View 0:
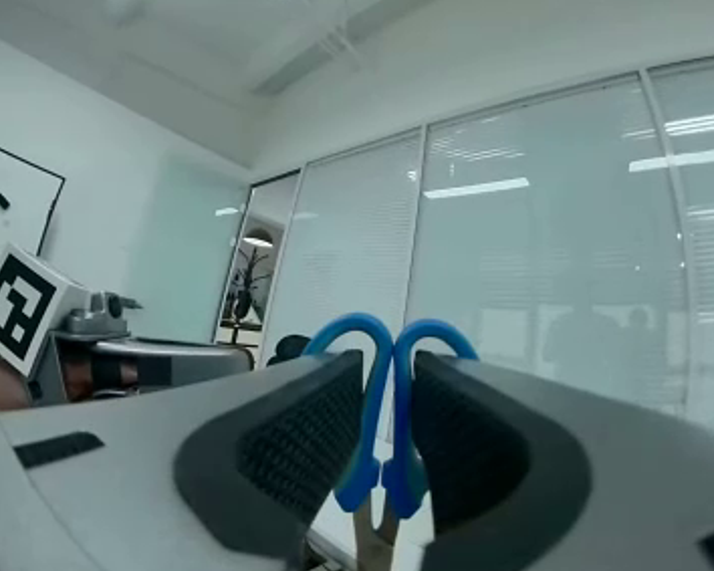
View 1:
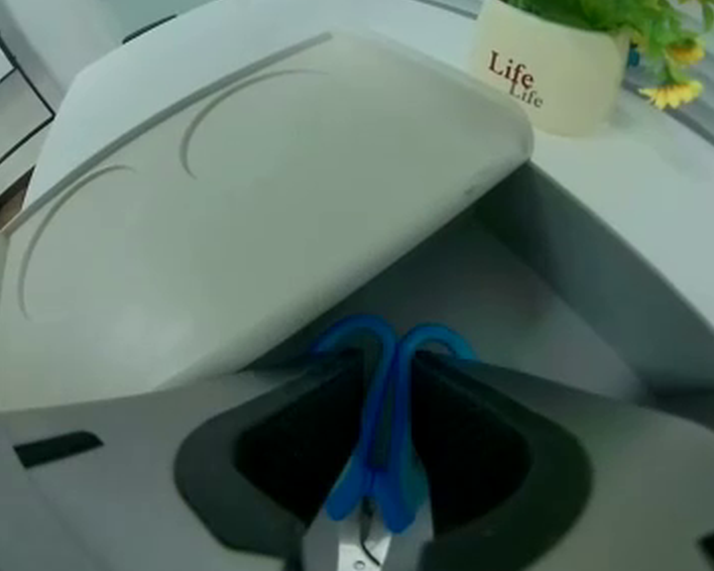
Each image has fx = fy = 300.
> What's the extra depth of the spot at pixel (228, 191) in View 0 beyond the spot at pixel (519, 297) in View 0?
1.55m
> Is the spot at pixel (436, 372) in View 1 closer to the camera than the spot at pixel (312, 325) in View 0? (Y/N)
Y
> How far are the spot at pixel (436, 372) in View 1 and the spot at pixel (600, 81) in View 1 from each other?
0.21m
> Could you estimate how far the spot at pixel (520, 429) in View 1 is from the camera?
0.06m
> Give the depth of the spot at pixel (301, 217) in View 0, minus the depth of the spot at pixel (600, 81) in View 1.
1.85m
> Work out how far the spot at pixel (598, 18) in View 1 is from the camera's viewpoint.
0.11m
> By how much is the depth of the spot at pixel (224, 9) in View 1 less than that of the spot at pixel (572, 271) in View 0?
0.39m
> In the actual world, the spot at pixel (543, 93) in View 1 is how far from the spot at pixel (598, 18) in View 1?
0.06m
